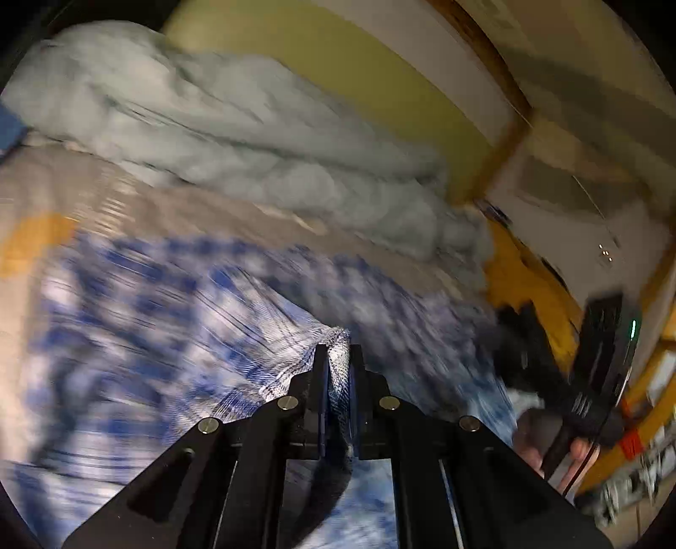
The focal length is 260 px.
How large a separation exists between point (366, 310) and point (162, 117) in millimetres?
464

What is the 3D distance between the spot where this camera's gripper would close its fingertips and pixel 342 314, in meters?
0.221

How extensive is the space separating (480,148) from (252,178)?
3.828ft

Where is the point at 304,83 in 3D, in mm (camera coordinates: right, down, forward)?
(-70, -420, 422)

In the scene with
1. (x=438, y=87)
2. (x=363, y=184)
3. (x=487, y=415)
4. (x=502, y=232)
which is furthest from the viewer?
(x=502, y=232)

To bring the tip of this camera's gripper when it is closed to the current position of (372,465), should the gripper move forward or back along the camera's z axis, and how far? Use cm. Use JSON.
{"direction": "forward", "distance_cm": 5.2}

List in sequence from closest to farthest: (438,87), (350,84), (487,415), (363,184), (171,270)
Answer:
(171,270) → (487,415) → (363,184) → (350,84) → (438,87)

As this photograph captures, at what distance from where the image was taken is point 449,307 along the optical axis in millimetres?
502

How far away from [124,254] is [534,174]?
4.649ft

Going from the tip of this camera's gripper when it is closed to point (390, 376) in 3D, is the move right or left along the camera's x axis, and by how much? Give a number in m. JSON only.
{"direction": "right", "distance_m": 0.067}

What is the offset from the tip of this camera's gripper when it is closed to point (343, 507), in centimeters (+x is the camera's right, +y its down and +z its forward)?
(0.4, 13.8, 1.5)

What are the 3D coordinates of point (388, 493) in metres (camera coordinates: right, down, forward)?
(0.043, 0.177, 0.164)

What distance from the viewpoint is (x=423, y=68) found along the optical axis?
0.678 metres

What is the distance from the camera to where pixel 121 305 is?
18.3cm

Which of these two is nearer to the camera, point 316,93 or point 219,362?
point 219,362

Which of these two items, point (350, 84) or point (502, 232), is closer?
point (350, 84)

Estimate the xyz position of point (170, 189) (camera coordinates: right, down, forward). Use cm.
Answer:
(-27.7, -15.5, 34.3)

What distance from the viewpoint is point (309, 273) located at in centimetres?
34.9

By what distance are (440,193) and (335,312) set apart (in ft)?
2.771

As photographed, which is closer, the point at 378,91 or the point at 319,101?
the point at 319,101

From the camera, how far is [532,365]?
12.7 centimetres

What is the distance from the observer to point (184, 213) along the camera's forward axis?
33.3 centimetres

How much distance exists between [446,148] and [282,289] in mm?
1055

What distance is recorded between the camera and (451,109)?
836 millimetres

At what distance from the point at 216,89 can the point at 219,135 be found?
0.381ft

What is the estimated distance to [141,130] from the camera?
28.6 centimetres

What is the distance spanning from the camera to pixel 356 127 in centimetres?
51.2
